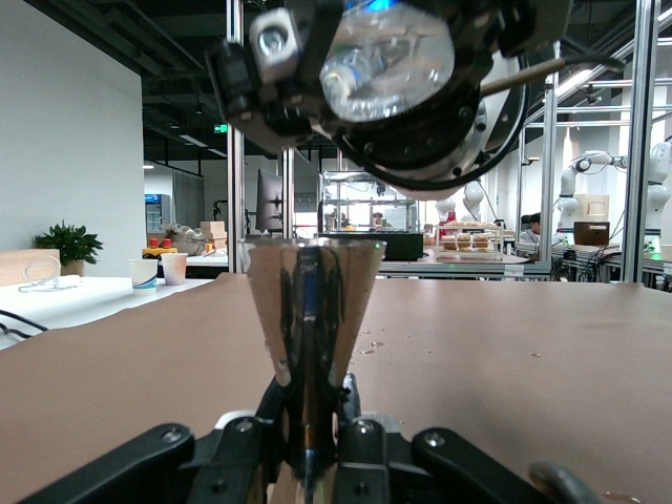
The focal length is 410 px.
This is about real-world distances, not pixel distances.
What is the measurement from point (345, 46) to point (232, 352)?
0.41 metres

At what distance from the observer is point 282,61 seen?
0.19 metres

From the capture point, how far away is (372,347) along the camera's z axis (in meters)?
0.55

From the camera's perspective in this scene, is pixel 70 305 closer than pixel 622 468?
No

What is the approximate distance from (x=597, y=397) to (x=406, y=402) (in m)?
0.18

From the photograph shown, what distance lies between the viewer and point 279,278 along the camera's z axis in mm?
104

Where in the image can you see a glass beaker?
(386, 57)

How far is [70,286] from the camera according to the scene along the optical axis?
3.565 ft

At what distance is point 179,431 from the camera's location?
113 millimetres

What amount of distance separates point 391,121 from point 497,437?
0.25 meters

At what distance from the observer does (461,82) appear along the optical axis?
0.22m

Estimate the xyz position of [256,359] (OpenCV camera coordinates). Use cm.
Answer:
(-9.9, 12.4, 48.9)

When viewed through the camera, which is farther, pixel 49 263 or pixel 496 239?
pixel 496 239

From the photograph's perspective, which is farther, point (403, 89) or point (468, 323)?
point (468, 323)

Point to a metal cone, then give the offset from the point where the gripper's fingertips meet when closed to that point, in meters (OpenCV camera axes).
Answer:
(312,305), offset (0.003, -0.050, -0.059)

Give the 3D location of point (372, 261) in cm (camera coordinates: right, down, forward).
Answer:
(0.9, 0.1, 10.8)

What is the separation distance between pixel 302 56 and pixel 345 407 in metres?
0.16

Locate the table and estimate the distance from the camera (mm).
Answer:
[504,357], 501 mm

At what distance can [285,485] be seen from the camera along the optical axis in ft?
0.42

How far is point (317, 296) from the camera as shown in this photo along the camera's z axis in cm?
10.5
